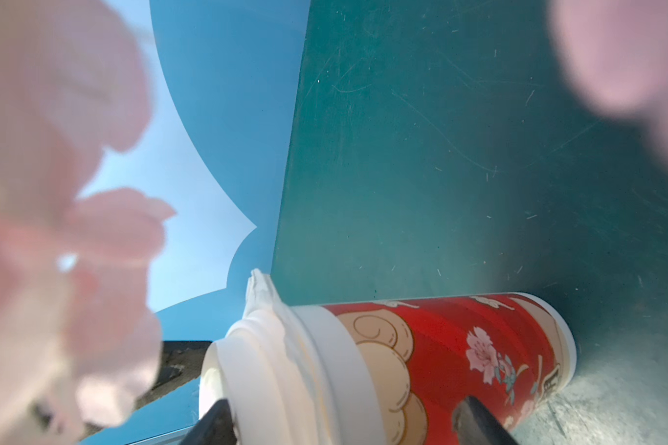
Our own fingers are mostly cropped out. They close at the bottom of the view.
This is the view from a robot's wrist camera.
the lid near (255, 381) left or right of hand = Left.
the lid near (255, 381) z-depth = 9.3 cm.
TCP vertical move in camera frame for the lid near (255, 381) = Up.
